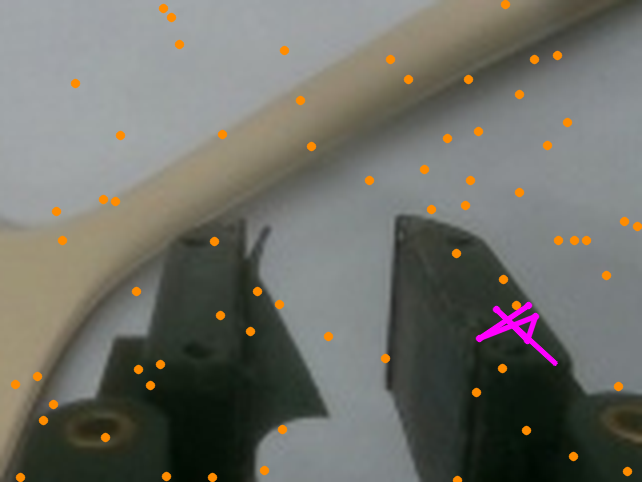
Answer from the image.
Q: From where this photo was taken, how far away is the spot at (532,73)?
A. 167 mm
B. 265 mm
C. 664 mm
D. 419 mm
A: A
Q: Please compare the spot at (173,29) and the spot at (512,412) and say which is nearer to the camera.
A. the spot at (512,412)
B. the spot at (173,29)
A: A
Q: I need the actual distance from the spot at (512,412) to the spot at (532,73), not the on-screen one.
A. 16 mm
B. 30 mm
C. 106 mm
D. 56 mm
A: C
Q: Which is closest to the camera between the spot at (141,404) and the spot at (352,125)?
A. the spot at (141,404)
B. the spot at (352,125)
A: A
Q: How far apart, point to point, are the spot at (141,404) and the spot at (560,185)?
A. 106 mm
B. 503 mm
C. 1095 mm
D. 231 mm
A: A
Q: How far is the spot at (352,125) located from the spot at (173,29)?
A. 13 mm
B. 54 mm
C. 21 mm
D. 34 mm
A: B
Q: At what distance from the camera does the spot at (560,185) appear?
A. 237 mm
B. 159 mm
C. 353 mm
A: B
